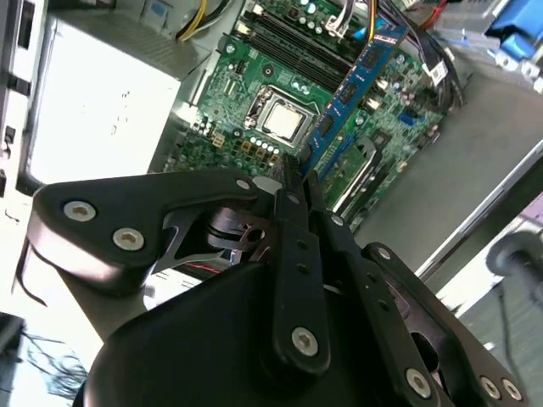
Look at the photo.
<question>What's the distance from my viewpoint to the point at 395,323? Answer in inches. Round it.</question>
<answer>3 inches</answer>
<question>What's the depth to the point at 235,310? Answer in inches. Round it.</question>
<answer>3 inches</answer>
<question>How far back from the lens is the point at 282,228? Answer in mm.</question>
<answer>101 millimeters</answer>
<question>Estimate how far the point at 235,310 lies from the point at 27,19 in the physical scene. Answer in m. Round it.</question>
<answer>0.21 meters</answer>
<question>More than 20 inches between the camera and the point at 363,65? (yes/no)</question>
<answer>no</answer>
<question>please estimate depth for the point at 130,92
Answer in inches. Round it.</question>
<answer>8 inches</answer>
